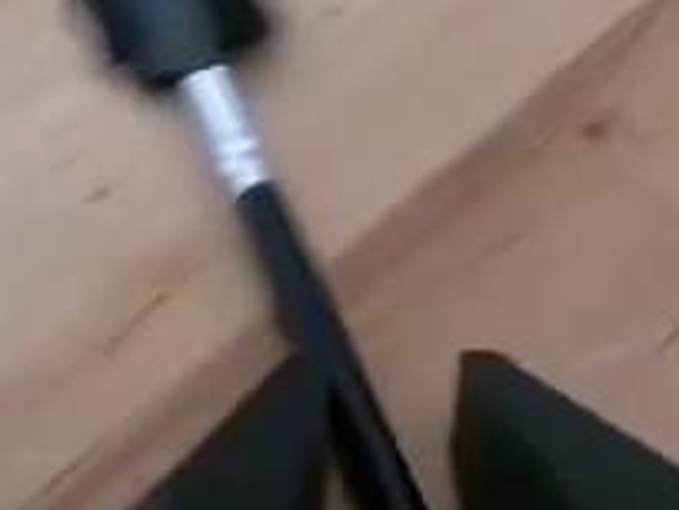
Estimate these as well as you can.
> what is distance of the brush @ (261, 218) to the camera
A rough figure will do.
Estimated at 11 centimeters.
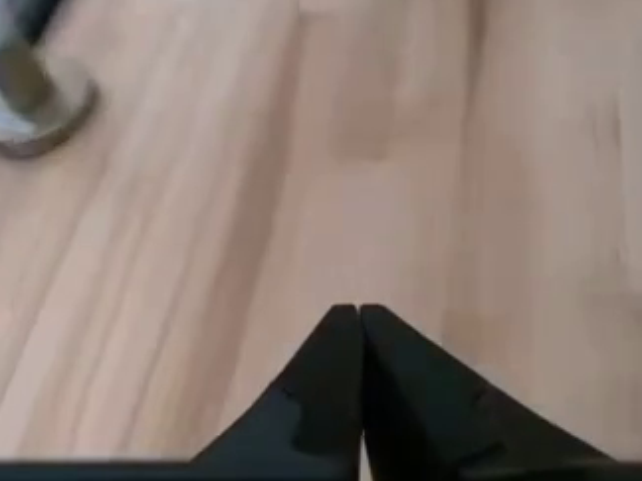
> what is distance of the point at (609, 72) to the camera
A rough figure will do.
Estimated at 41 centimeters.
